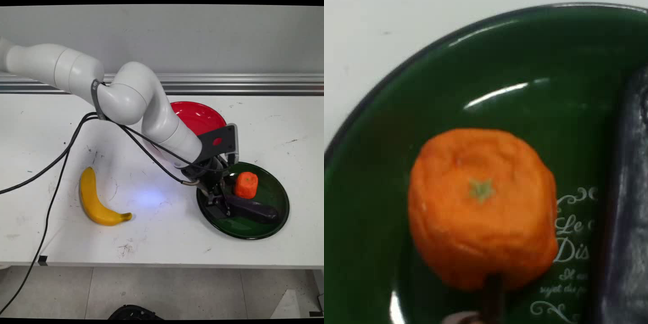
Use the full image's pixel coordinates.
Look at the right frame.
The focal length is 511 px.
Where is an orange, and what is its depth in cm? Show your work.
Pixel: (482, 208)
Endpoints: (408, 210), (556, 207)
Size in the image = sqrt((556 - 408)^2 + (210 - 207)^2) = 148 px
True size ≈ 5.7 cm
Distance = focal length * true size / size in the image = 511 * 5.7 / 148 = 19.7 cm
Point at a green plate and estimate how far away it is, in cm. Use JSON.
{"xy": [346, 275], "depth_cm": 20.1}
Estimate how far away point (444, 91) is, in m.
0.23
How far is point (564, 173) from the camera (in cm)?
23.6
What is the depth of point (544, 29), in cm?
23.1
